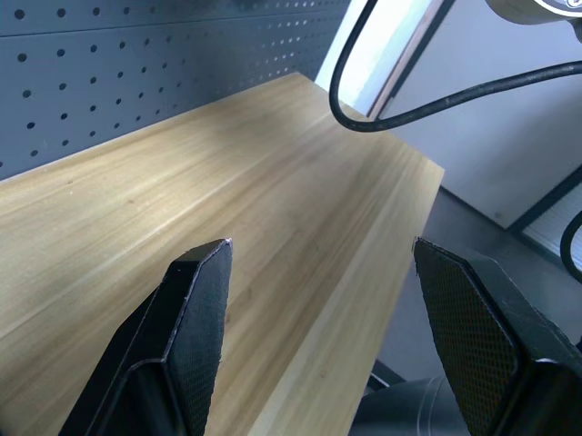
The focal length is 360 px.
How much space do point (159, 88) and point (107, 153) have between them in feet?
0.258

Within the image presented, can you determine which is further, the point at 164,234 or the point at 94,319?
the point at 164,234

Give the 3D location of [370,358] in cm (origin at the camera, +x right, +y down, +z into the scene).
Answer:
(6.1, 10.6, 27.3)

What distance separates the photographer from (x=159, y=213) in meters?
0.298

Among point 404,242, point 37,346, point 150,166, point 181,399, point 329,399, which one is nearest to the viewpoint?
point 181,399

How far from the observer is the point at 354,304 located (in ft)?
0.995

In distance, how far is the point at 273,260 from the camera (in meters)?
0.306

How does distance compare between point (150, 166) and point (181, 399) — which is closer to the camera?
point (181, 399)

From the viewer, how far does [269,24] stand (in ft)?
1.481

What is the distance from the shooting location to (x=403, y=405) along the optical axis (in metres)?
0.386

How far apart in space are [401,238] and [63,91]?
1.115ft

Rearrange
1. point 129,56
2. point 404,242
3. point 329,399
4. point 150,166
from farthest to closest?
point 404,242 > point 150,166 > point 129,56 > point 329,399

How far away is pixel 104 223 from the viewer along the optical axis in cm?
27.1

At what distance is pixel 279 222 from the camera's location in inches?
13.51

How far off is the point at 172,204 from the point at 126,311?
0.346 ft

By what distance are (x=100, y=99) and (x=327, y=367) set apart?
27.4cm

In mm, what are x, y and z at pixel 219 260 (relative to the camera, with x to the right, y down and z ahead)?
(-19, 11, 94)

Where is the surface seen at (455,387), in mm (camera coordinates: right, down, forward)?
(37, 37, 79)

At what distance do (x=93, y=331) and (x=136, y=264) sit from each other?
55 mm

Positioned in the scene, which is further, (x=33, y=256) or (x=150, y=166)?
(x=150, y=166)

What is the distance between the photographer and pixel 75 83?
256 mm

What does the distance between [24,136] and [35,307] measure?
12.2 cm

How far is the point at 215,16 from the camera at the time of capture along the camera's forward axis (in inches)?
13.52
